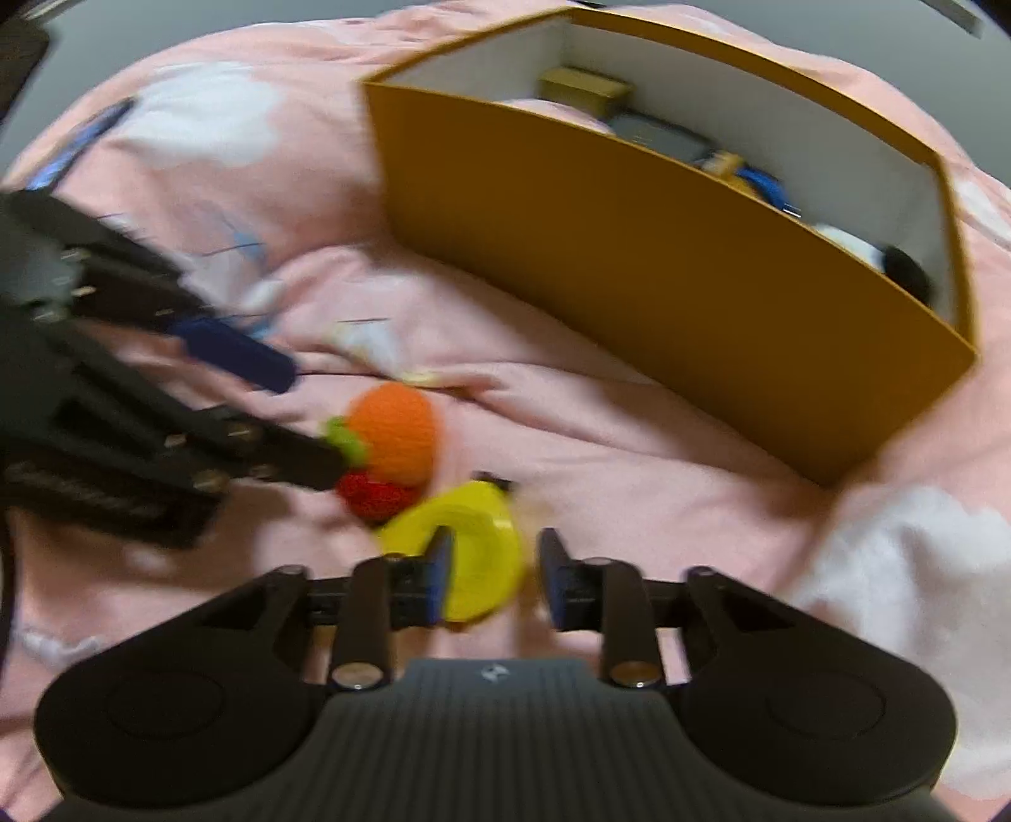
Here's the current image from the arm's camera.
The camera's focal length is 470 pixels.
With the box at column 689, row 278 as the goal, is the required motion of the orange ball to the left or to the right in the image?
=> Right
To get the box at column 689, row 278 to the orange ball, which way does it have to go in the frame: down or up?
=> Down
At a 1 cm opening, is the orange ball narrow enough for the gripper fingers? (Y/N)
=> N
